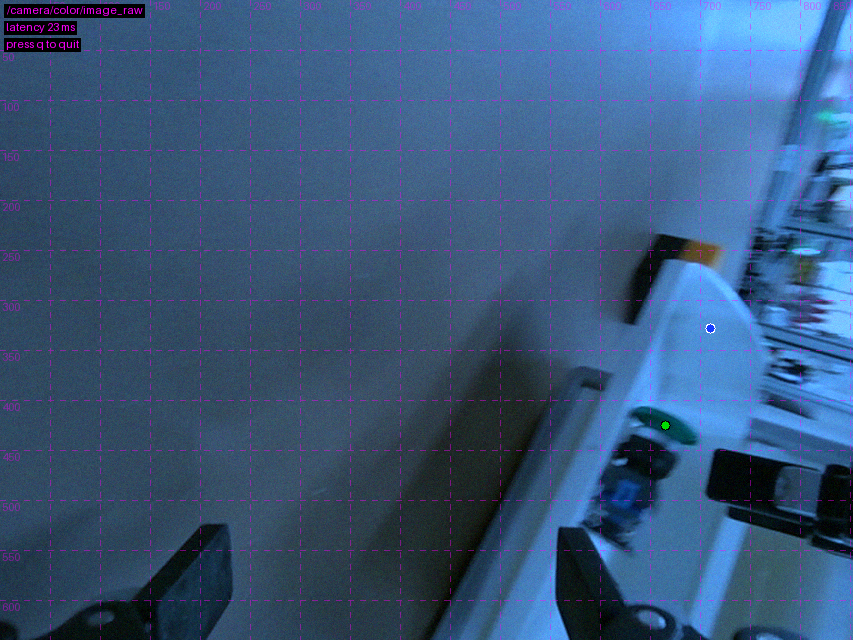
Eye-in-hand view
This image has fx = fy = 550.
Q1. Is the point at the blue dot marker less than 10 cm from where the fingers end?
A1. no

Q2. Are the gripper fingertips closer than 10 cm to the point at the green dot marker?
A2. no

